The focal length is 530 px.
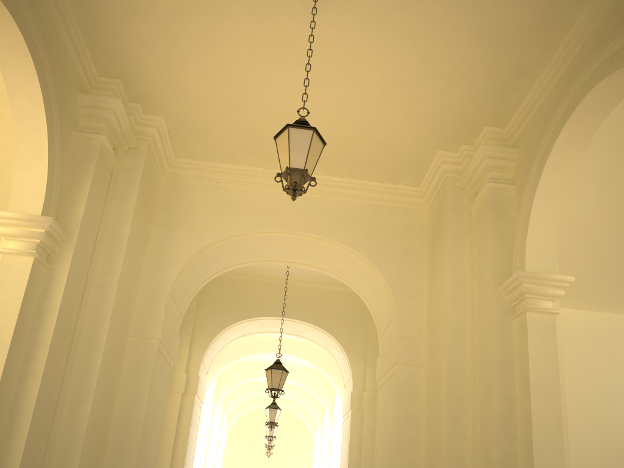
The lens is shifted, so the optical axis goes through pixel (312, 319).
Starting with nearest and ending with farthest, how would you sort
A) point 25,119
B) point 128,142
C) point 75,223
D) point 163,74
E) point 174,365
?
1. point 25,119
2. point 75,223
3. point 163,74
4. point 128,142
5. point 174,365

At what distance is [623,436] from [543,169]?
9.30 m

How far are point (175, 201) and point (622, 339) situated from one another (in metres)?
11.4

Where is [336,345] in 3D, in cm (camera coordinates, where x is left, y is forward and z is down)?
(-59, 1317, 64)

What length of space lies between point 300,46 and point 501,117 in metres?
2.88

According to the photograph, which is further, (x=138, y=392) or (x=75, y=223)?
(x=138, y=392)

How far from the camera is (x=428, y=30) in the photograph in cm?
599

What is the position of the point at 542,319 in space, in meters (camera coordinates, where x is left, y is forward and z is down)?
(-2.69, 6.24, 0.00)

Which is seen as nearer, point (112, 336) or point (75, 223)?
point (75, 223)

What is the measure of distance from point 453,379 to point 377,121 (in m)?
3.73

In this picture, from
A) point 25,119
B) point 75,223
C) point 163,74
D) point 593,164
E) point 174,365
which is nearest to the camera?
point 25,119

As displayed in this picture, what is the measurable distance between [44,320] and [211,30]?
3.89 meters

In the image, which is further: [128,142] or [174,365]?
[174,365]

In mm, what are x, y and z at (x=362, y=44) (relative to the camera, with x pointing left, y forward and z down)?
(-588, 6246, -3218)

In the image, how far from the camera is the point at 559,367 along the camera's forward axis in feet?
21.1

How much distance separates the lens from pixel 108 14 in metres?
6.15

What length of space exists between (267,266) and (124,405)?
573 centimetres

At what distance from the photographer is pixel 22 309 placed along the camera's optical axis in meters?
5.81

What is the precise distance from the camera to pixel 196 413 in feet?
41.6

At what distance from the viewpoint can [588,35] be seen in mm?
5631

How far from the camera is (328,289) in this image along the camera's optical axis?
13239 mm

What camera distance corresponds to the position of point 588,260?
11091 mm

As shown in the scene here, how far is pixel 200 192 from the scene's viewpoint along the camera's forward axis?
8.77m
